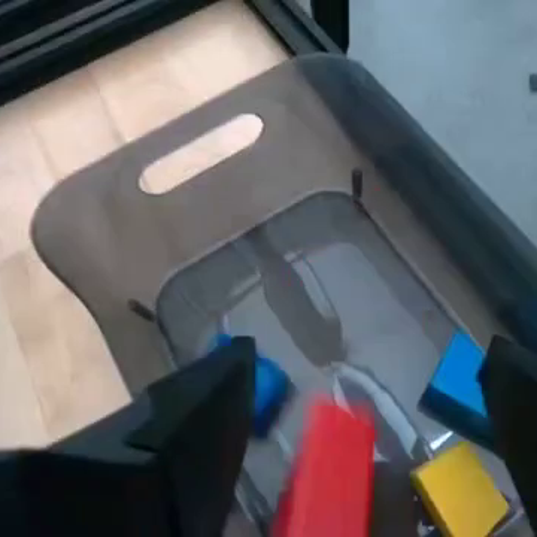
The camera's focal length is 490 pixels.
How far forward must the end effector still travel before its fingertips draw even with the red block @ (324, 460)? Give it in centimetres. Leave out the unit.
4.5
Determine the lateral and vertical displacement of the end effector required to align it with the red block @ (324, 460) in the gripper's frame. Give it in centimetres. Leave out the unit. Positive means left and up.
[1.2, -7.1]
